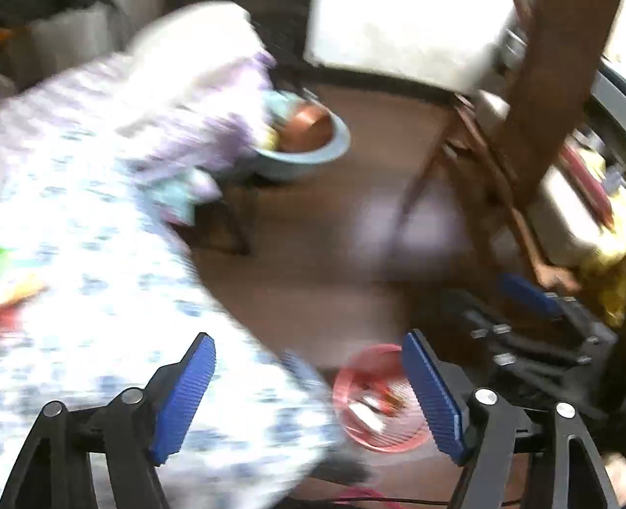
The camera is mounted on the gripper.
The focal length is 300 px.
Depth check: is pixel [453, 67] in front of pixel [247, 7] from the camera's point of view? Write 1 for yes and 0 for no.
0
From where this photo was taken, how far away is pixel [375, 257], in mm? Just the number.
868
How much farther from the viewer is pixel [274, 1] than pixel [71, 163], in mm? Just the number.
545
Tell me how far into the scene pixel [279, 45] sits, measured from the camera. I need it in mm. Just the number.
960
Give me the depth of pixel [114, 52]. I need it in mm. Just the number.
859
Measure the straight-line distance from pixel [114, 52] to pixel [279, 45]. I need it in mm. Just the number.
724
